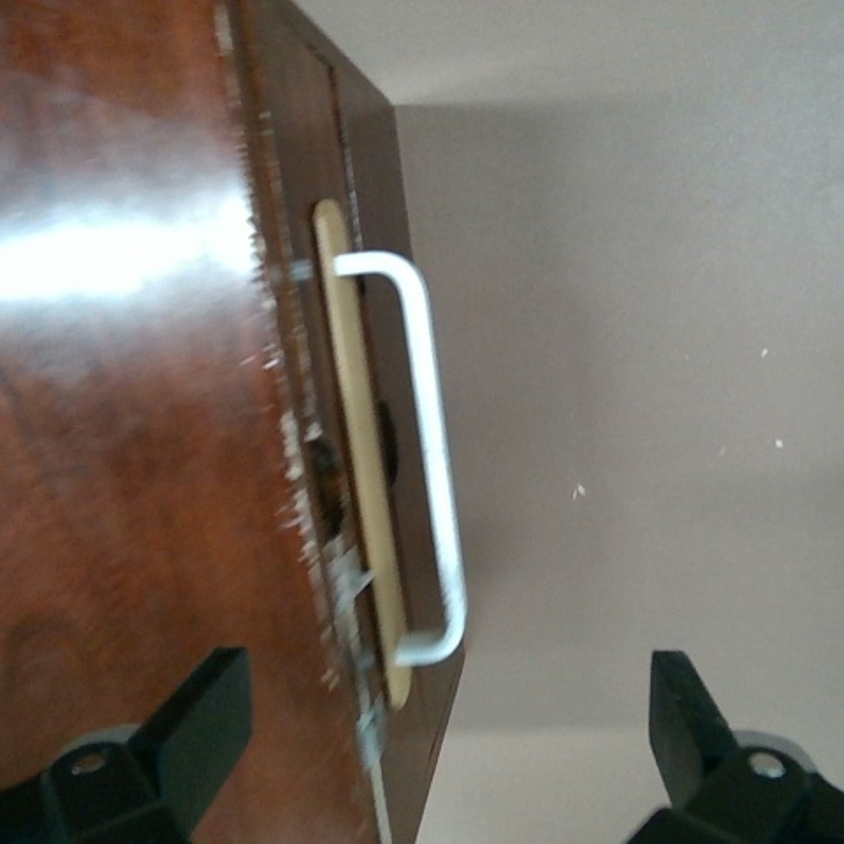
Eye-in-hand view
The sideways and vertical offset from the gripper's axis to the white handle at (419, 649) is 0.019 m to the left and 0.036 m down.
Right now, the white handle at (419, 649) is 0.115 m from the gripper tips.
